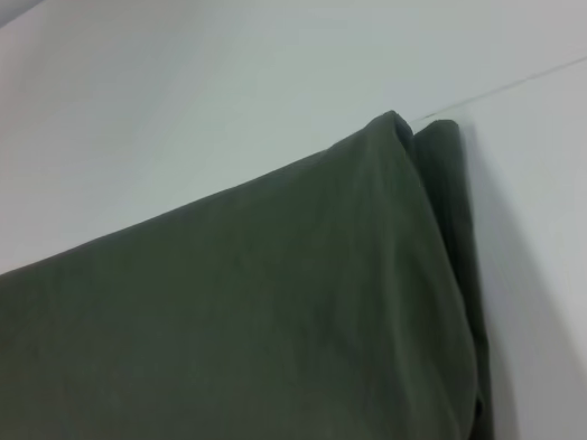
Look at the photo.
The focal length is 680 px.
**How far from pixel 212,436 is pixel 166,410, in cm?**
3.7 cm

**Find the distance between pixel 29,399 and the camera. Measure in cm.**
40.3 cm

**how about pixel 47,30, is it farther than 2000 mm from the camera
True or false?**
false

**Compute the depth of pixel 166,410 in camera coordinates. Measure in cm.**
33.5 cm

